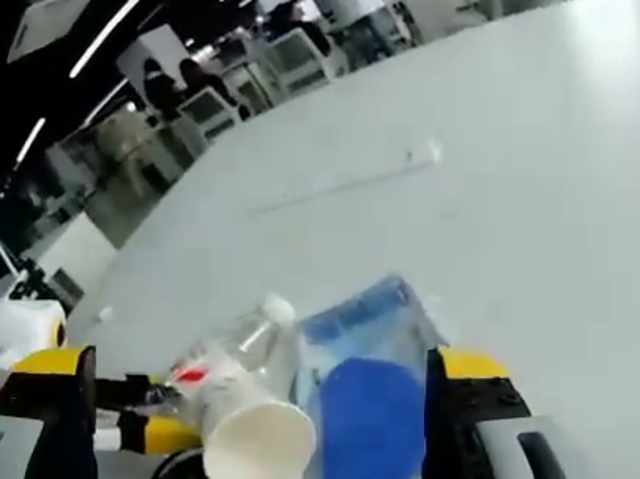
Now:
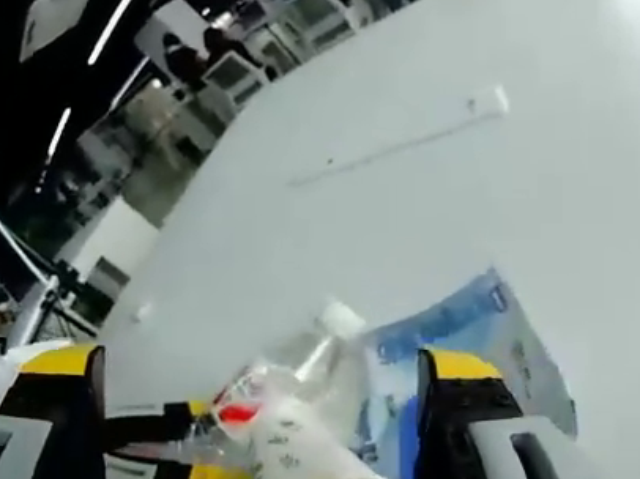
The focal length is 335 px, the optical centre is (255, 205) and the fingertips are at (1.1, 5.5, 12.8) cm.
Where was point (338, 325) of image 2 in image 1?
[277, 314]
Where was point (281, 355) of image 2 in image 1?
[227, 334]
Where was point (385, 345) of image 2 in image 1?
[312, 330]
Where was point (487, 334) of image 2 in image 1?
[394, 321]
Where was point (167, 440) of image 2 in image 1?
[128, 404]
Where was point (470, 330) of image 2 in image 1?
[381, 318]
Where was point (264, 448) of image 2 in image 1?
[212, 395]
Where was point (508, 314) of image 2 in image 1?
[409, 306]
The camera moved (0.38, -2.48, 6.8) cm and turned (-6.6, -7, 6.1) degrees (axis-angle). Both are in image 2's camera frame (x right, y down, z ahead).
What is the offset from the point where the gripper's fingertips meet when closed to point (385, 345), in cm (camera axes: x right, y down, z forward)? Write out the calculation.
Match in image 1: (312, 330)
Lens distortion: too large to triangulate
Estimated depth: about 19.3 cm
Right of the camera: about 8.5 cm
Down from the camera: about 9.2 cm
Offset = (right, down, depth) - fingertips = (8.5, 9.2, 19.3) - (1.1, 5.5, 12.8) = (7.4, 3.7, 6.5) cm
Is that point where the fingertips would close? no
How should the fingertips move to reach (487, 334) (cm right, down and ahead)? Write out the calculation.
Match in image 1: (394, 321)
Lens distortion: too large to triangulate
Estimated depth: about 14.5 cm
Right of the camera: about 13.1 cm
Down from the camera: about 7.3 cm
Offset = (right, down, depth) - fingertips = (13.1, 7.3, 14.5) - (1.1, 5.5, 12.8) = (12.0, 1.8, 1.7) cm
Is that point where the fingertips would close? no
